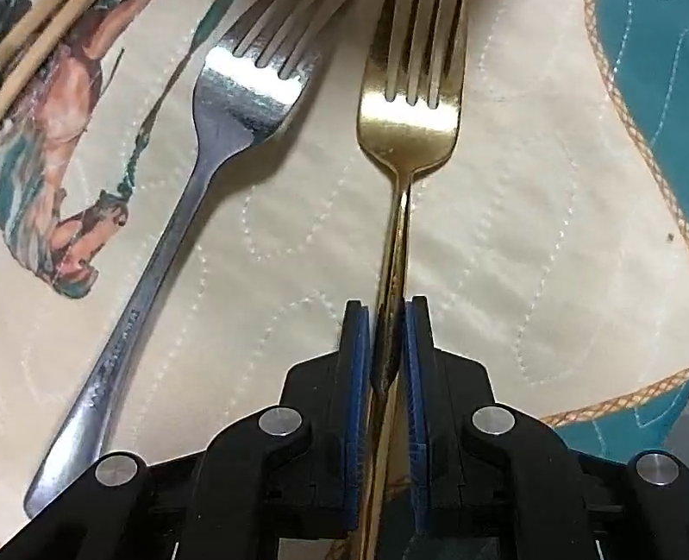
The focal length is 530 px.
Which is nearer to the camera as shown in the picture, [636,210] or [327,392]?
[327,392]

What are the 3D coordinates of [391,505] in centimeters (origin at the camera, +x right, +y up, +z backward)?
(1.1, -5.8, -12.8)

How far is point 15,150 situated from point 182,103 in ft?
0.172

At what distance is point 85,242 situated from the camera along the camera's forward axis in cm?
12.8

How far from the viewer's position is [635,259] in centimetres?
13.0

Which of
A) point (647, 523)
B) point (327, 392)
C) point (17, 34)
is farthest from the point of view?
point (17, 34)

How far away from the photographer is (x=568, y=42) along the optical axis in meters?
0.132

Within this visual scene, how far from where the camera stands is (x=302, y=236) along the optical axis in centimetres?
13.0

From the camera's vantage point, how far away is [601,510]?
68 millimetres

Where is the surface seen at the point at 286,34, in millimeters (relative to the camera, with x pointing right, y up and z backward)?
(-15, 58, -117)

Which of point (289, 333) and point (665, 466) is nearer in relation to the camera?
point (665, 466)

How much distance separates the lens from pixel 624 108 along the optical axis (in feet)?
0.430

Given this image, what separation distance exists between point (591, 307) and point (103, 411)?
0.129 m

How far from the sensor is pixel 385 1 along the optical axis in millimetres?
131

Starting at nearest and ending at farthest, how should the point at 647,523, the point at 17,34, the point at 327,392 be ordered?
1. the point at 647,523
2. the point at 327,392
3. the point at 17,34

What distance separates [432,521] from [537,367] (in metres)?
0.068

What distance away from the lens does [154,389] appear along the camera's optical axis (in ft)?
0.418

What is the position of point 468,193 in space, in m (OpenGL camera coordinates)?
(0.031, 0.021, -0.131)

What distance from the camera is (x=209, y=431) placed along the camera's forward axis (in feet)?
0.419

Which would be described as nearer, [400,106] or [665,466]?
[665,466]

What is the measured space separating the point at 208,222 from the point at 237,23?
4.9cm

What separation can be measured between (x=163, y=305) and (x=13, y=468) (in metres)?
0.072

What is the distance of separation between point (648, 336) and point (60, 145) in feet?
0.556
